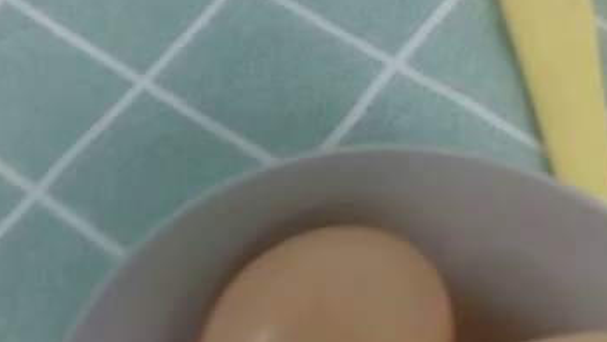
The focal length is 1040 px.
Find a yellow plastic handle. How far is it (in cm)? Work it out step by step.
Pixel: (555, 28)
Endpoints: (521, 72), (598, 53)
Span in pixels = √((598 − 521)² + (72 − 53)²) = 79 px
True span ≈ 1.9 cm
Distance from the camera = focal length × true span / span in pixels = 1040 × 1.9 / 79 = 25.0 cm
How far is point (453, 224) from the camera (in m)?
0.22
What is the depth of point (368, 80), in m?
0.27
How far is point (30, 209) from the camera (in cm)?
26.5
